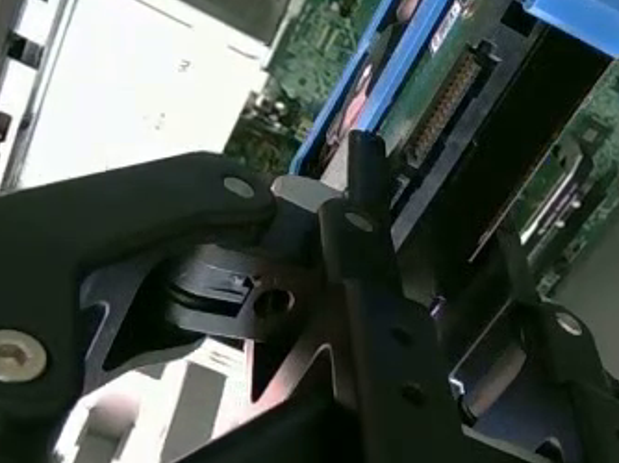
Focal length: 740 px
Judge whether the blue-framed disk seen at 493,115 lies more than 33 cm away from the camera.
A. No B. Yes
A
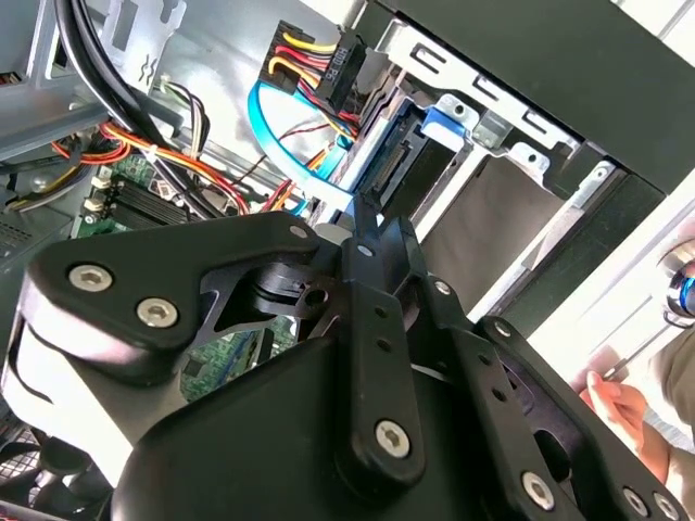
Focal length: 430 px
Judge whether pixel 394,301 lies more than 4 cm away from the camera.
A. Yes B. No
A
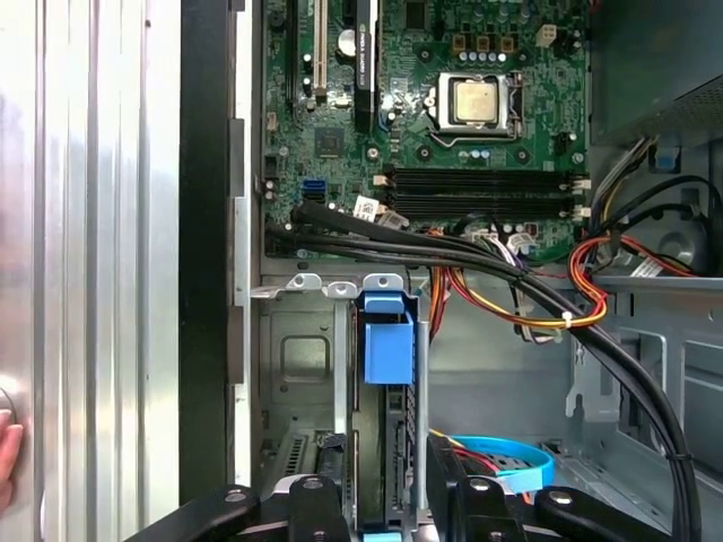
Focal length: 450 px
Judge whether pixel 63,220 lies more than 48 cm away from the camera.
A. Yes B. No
B
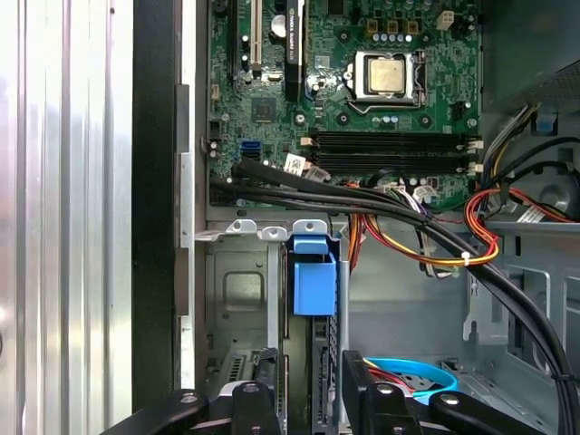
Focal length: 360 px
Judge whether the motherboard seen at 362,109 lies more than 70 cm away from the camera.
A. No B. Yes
A
